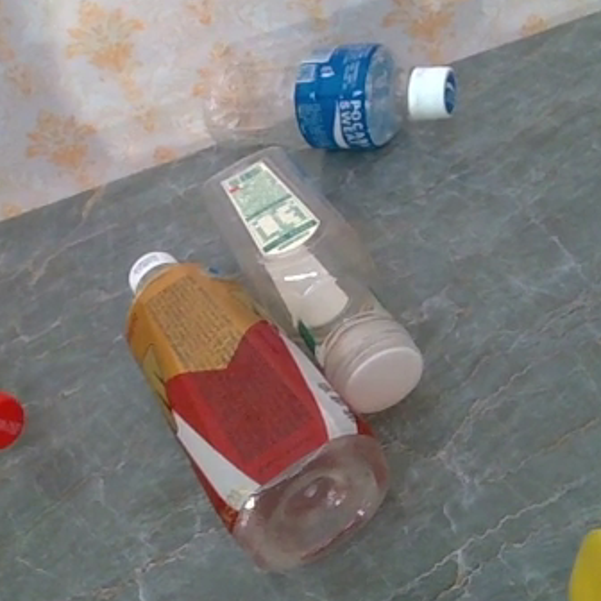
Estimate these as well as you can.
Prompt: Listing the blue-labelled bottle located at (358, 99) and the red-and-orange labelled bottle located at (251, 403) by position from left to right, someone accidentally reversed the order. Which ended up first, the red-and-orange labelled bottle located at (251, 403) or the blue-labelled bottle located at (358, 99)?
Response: the blue-labelled bottle

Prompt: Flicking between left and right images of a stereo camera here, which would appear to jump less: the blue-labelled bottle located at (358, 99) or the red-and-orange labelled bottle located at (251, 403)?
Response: the blue-labelled bottle

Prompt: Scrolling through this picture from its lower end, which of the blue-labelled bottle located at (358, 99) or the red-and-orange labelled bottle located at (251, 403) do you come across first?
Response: the red-and-orange labelled bottle

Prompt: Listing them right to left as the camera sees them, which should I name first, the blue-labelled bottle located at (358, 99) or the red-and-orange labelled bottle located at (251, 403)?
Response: the blue-labelled bottle

